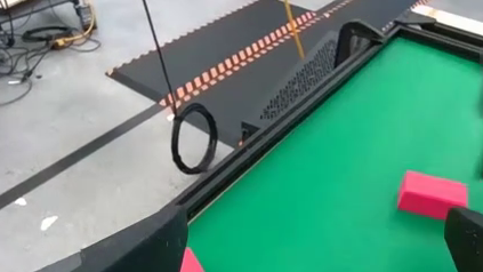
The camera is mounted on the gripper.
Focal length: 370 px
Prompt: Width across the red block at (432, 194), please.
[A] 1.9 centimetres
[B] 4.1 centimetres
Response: B

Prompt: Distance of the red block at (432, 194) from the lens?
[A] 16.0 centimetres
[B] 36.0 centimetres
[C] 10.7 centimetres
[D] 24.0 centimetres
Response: B

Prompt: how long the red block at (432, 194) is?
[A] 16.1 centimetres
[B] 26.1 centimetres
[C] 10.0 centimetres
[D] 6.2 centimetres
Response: D

